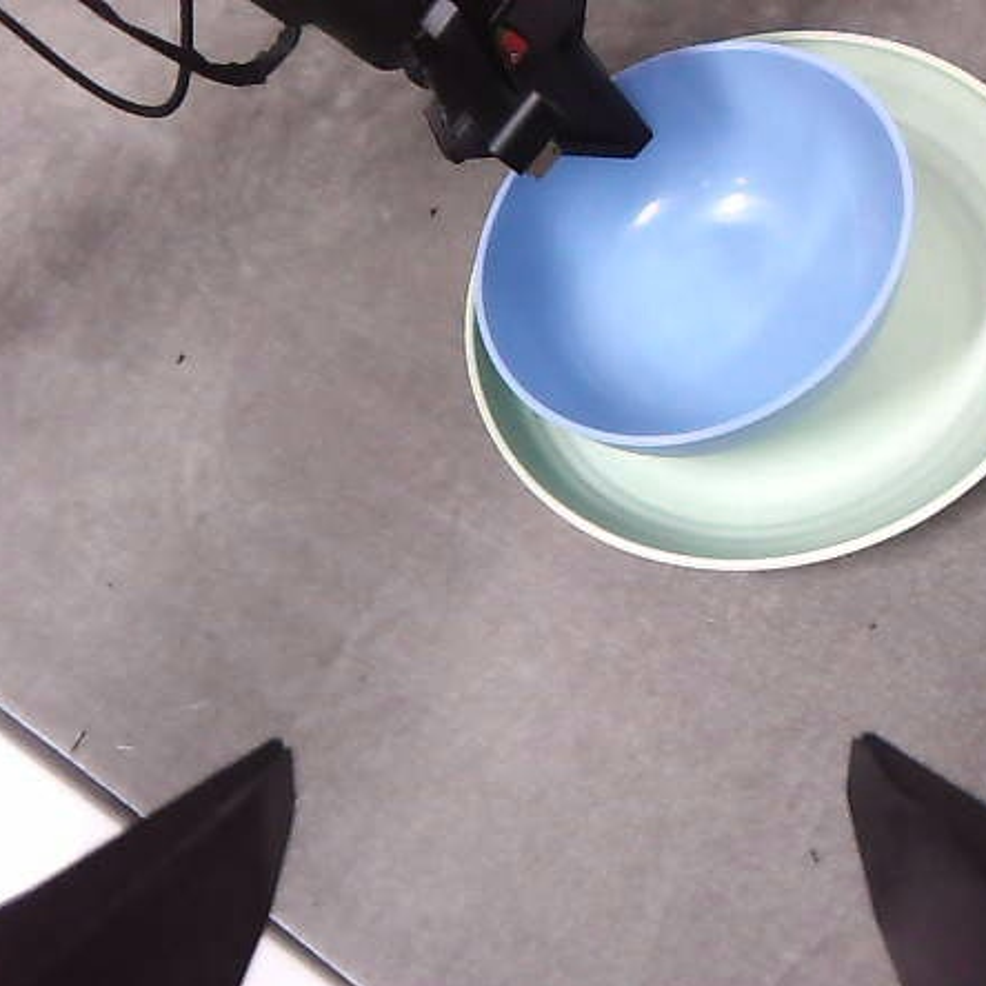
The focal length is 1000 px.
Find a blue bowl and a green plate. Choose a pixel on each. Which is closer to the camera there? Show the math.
Blue bowl: at (673, 289), depth ≈ 36.4 cm
Green plate: at (911, 423), depth ≈ 33.0 cm
Comparison: 33.0 < 36.4
Answer: green plate
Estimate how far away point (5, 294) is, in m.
0.460
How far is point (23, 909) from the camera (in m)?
0.083
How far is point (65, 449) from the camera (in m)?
0.421
